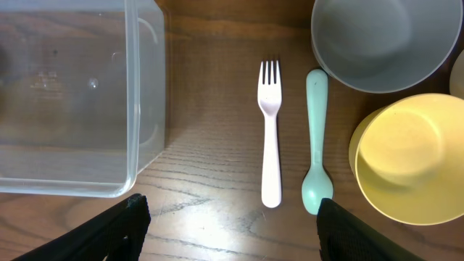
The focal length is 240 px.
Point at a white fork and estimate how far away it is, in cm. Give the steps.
Position in the image: (270, 89)
Endpoints: (269, 68), (269, 207)
Size in pixels = 207 - 68 = 139 px
Physical size ≈ 15.4 cm
Distance = focal length · physical size / size in pixels = 240 · 15.4 / 139 = 26.6 cm
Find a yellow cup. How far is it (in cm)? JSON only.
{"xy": [407, 143], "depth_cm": 24.9}
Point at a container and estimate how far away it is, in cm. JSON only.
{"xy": [83, 75], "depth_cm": 27.1}
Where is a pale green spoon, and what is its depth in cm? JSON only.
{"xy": [316, 188], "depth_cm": 26.0}
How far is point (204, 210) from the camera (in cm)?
28.0
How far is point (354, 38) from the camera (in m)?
0.24
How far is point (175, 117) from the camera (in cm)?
26.9
